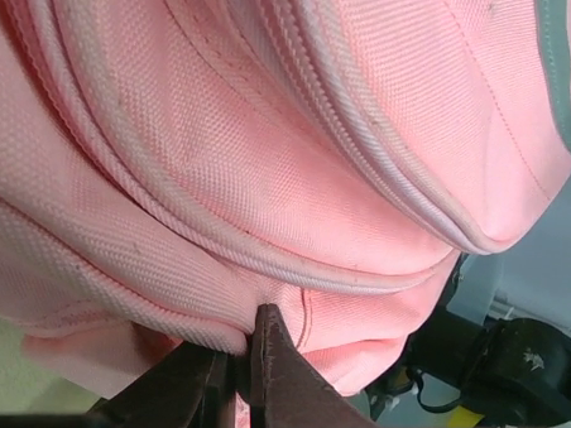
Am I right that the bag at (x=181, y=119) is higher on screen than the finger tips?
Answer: yes
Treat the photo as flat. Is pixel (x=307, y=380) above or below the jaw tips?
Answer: below
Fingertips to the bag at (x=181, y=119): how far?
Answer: 6.8 centimeters
